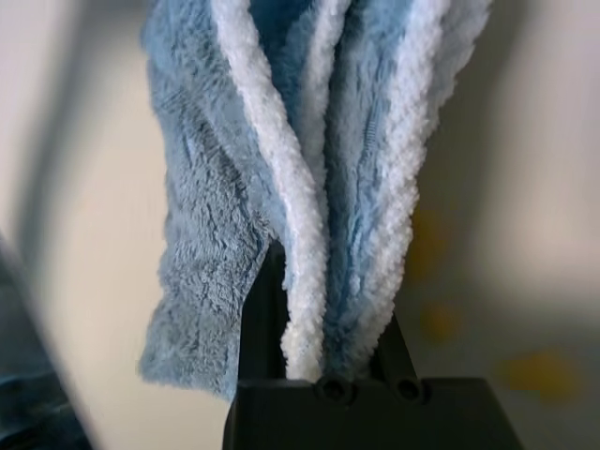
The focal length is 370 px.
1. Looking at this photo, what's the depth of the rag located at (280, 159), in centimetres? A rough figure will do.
The camera is 9 cm from the rag located at (280, 159).
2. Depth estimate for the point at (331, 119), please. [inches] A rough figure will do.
I'd say 4 in.
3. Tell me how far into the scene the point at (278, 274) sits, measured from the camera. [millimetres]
It's about 109 mm away.
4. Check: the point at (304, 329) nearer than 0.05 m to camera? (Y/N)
N
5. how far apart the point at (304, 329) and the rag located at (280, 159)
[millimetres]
Straight line: 42 mm.
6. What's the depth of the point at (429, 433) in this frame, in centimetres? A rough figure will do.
That's 6 cm.
